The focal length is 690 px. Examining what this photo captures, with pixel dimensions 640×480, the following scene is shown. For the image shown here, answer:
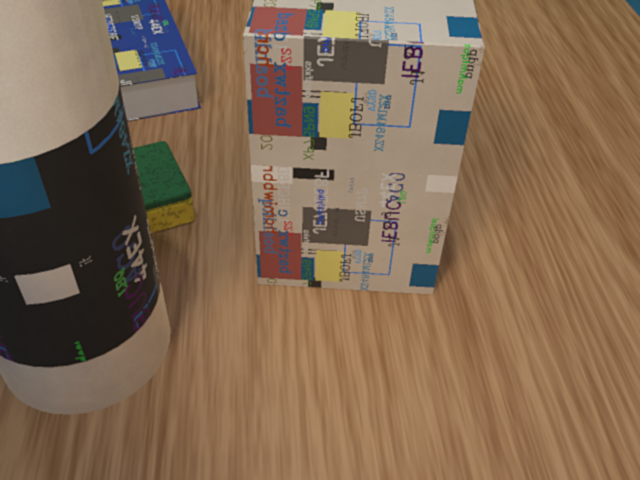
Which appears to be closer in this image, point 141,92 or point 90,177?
point 90,177

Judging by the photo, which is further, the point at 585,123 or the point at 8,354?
the point at 585,123

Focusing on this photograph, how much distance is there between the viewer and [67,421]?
1.104 ft

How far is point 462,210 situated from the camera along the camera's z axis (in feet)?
1.487

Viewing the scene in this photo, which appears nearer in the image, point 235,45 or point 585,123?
point 585,123

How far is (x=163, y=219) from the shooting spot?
1.397 feet

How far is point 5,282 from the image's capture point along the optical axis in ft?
0.888

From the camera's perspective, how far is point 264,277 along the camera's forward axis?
39.8 cm

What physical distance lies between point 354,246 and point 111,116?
0.160 m

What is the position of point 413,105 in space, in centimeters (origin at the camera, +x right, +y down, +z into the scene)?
(4.2, -6.1, 31.1)

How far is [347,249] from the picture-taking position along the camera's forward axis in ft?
1.239

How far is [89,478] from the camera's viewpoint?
1.037 ft

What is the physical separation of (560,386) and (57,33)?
288 mm

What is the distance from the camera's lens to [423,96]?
307 millimetres

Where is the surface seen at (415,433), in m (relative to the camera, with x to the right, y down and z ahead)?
(0.047, 0.094, 0.336)

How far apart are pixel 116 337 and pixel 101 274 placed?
0.136 ft

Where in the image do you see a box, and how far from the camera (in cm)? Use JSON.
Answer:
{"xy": [357, 137], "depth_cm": 32.5}

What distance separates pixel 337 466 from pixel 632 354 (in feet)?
0.572
